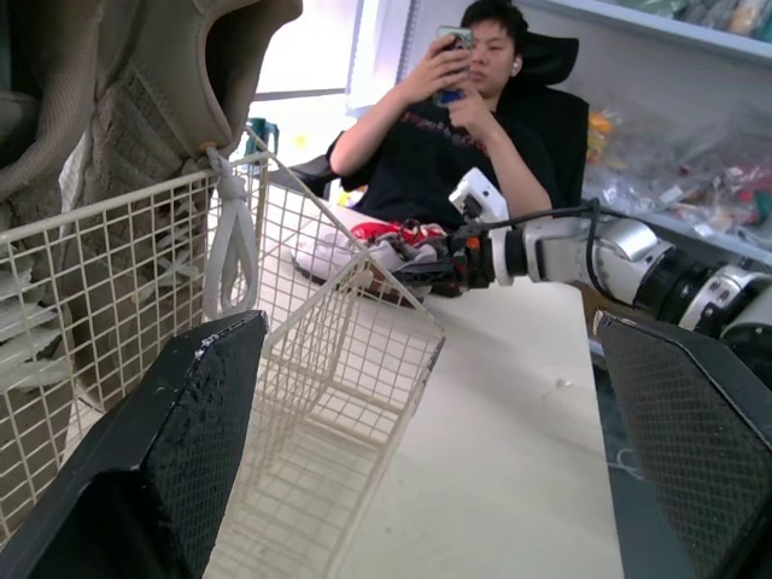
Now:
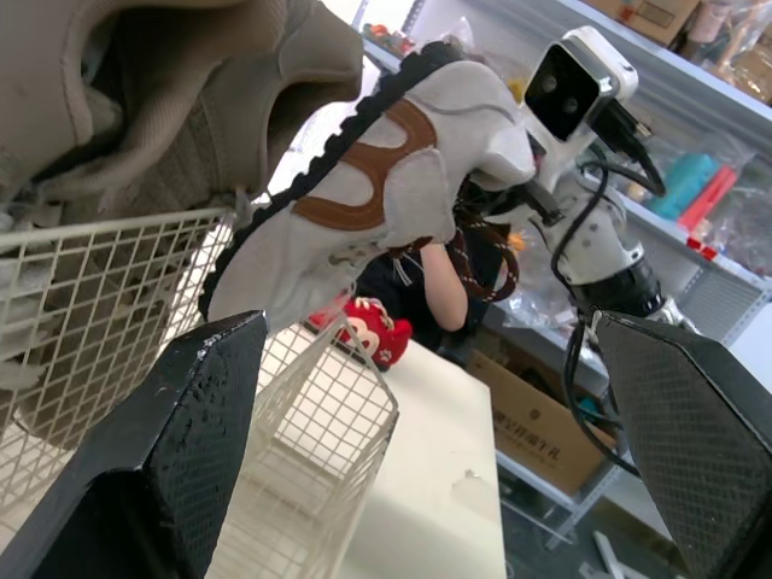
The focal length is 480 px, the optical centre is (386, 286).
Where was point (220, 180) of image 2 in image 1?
[182, 144]
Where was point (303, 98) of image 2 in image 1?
[251, 28]
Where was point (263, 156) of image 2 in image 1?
[215, 108]
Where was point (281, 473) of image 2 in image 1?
[356, 412]
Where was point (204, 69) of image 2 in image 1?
[85, 31]
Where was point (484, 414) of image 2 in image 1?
[575, 321]
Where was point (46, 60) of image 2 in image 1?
out of view
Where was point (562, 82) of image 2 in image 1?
out of view
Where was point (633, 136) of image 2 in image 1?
out of view
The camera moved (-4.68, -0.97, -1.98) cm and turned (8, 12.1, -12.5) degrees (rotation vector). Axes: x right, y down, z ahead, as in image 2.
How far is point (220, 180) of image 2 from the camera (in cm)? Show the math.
Match in image 1: (182, 144)
Lens distortion: small
Corrected for the turn = (182, 144) rotated by (-8, -12.1, 12.5) degrees = (94, 148)
Disparity in x = 94 − 220 = -126 px
Pixels from centre = 94 − 386 = -292 px
Depth = (focal length × move right − pixels from centre × move ahead) ÷ disparity = (480 × (-4.68) − (-292) × (-1.98)) ÷ (-126) = (-2246.4 − 578.16) ÷ (-126) = -2824.56 ÷ (-126) = 22.4 cm
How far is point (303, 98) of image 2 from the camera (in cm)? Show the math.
Match in image 1: (251, 28)
Lens distortion: small
Corrected for the turn = (251, 28) rotated by (-8, -12.1, 12.5) degrees = (202, 61)
Disparity in x = 202 − 303 = -101 px
Pixels from centre = 202 − 386 = -184 px
Depth = (focal length × move right − pixels from centre × move ahead) ÷ disparity = (480 × (-4.68) − (-184) × (-1.98)) ÷ (-101) = (-2246.4 − 364.32) ÷ (-101) = -2610.72 ÷ (-101) = 25.8 cm
